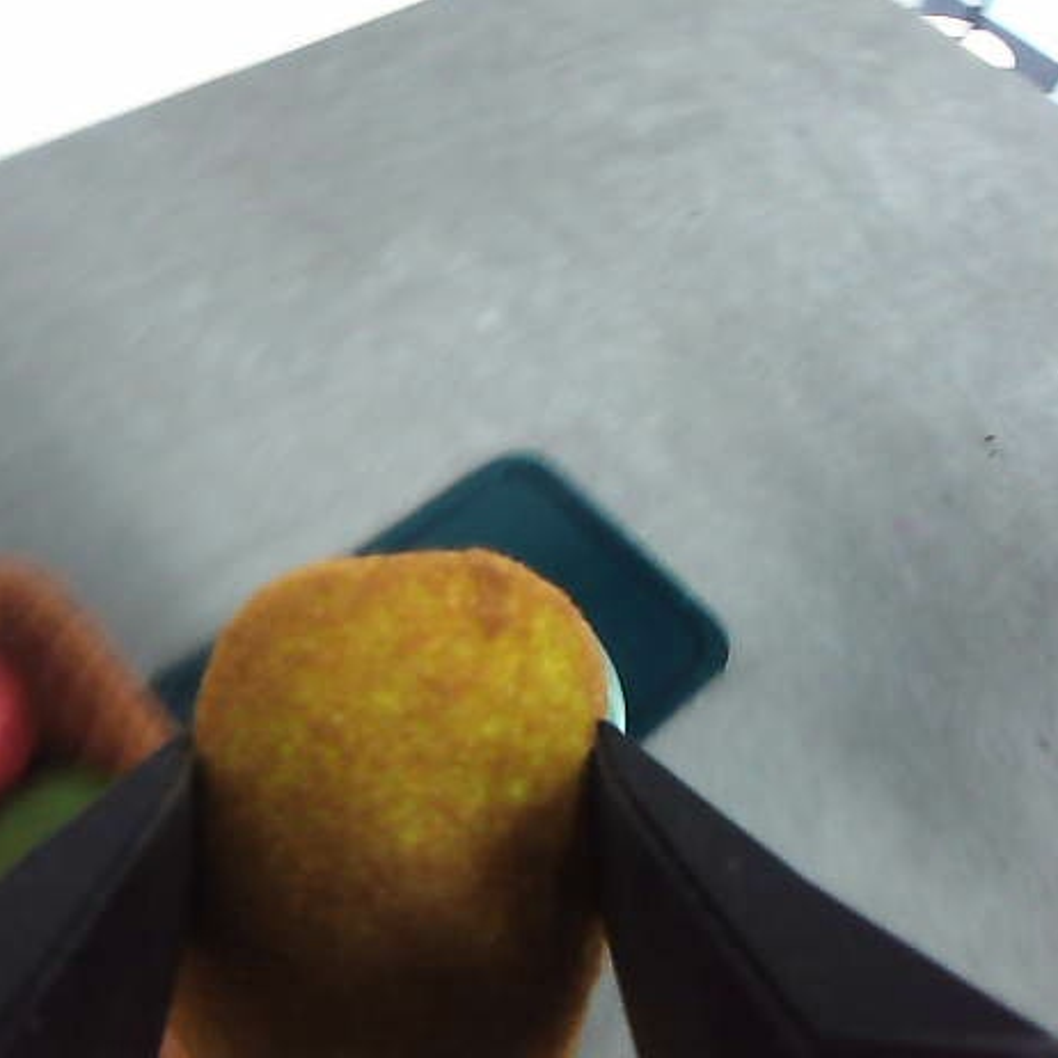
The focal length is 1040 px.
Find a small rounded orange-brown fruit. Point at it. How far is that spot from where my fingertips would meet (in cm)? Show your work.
Where the fingertips would meet: pixel (406, 759), depth ≈ 12.3 cm
Small rounded orange-brown fruit: pixel (404, 704), depth ≈ 10.5 cm
Forward = object depth − fingertip depth = 10.5 − 12.3 = -1.8 cm
Right of the fingertips ≈ 0.0 cm
Down from the fingertips ≈ -1.0 cm
Distance = √(forward² + right² + down²) = √((-1.8)² + 0.0² + (-1.0)²) = 2.1 cm
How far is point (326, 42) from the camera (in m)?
0.774
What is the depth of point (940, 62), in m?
0.860
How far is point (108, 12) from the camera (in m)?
0.657
